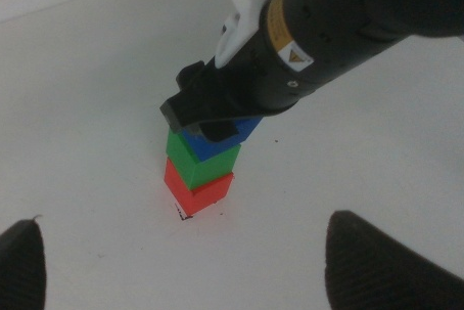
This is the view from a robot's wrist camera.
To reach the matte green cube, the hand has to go right.
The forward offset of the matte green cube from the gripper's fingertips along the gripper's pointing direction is 0.286 m.
